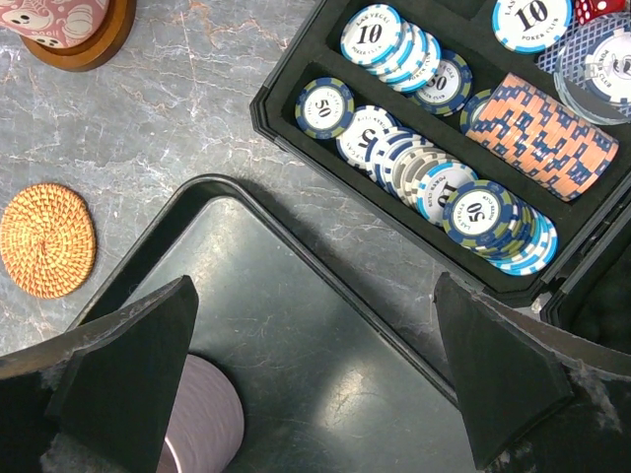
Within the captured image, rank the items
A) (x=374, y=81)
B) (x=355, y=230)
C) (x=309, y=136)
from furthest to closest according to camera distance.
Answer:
(x=355, y=230)
(x=309, y=136)
(x=374, y=81)

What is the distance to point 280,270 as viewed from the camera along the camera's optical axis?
32.7 cm

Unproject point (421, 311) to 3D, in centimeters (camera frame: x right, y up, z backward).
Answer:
(7.7, -5.4, -30.6)

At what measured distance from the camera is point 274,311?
1.084 feet

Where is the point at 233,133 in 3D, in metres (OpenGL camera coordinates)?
(-0.064, 0.080, -0.331)

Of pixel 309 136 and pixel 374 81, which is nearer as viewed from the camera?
pixel 374 81

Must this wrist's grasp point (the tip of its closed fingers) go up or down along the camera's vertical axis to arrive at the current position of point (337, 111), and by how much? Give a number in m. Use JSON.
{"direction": "up", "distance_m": 0.096}

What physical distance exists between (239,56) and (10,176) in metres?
0.24

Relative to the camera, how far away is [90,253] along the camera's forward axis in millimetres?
359

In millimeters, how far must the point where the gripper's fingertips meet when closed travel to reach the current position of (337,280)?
145

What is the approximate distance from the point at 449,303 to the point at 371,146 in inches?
5.85

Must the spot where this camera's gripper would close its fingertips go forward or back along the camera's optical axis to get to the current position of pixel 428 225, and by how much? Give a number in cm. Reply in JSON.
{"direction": "forward", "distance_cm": 10.4}

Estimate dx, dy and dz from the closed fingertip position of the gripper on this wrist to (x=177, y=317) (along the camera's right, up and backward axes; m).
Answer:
(-0.042, -0.008, 0.019)

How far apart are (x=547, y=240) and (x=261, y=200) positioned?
19.7 cm

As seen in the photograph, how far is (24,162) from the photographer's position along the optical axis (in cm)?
37.6

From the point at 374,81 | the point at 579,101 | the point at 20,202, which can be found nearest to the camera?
the point at 579,101

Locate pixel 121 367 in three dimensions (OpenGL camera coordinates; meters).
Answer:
(-0.043, -0.029, -0.094)

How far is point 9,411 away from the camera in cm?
6.0

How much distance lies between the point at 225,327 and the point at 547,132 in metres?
0.26

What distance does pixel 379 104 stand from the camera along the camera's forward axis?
10.22 inches

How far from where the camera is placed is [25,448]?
64 mm

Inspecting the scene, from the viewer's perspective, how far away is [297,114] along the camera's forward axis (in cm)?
27.9

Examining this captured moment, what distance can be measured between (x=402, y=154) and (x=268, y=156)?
0.368ft

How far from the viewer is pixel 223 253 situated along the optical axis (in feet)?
1.11

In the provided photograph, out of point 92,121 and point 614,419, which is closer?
point 614,419

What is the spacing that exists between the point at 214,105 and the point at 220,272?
0.13 meters

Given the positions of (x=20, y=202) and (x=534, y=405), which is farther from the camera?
(x=20, y=202)
